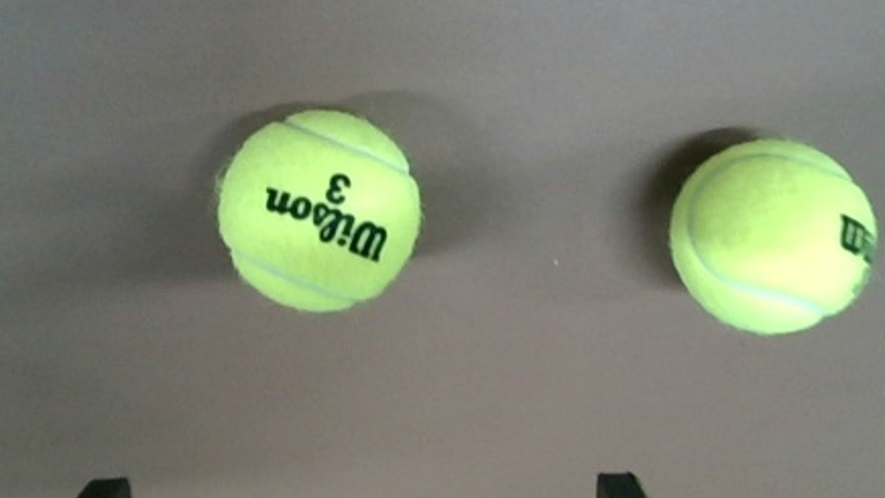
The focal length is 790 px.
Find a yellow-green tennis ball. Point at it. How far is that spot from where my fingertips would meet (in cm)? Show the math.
Where the fingertips would meet: pixel (365, 490), depth ≈ 16.4 cm
Yellow-green tennis ball: pixel (772, 226), depth ≈ 25.4 cm
Forward = object depth - fingertip depth = 25.4 - 16.4 = 9.0 cm
Right of the fingertips ≈ 12.5 cm
Down from the fingertips ≈ -5.3 cm
Straight-line distance = sqrt(forward^2 + right^2 + down^2) = sqrt(9.0^2 + 12.5^2 + (-5.3)^2) = 16.3 cm
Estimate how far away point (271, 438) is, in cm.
34.6
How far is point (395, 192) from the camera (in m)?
0.253
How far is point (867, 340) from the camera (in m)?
0.338
